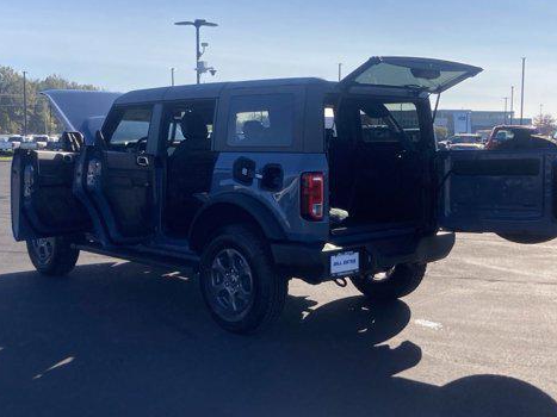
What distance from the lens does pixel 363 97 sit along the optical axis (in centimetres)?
618

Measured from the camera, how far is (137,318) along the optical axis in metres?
6.55

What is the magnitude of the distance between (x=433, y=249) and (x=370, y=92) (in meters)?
1.42

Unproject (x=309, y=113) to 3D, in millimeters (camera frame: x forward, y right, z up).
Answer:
(5487, 231, 704)

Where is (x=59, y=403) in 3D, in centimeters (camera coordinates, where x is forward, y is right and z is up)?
(448, -134, -119)

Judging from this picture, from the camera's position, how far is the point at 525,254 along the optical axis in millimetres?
10097

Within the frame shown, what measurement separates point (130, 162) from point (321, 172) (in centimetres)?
225

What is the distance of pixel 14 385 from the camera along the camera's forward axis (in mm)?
4794

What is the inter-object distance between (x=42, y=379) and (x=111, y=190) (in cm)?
244

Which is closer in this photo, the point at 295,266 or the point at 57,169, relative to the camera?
the point at 295,266

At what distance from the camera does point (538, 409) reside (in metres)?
4.39

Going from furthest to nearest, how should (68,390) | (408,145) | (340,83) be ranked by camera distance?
1. (408,145)
2. (340,83)
3. (68,390)

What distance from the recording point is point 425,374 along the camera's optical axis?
5.02 m

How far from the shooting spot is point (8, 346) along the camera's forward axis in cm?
567

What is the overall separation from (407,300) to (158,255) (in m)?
2.46

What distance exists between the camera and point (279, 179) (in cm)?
559

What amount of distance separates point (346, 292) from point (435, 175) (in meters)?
1.95

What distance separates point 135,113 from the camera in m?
7.42

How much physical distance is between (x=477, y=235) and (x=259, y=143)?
7.32m

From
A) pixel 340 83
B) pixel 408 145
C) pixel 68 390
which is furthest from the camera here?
pixel 408 145

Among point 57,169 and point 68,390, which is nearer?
point 68,390

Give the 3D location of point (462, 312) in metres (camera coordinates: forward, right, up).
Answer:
(6.74, 1.69, -0.96)
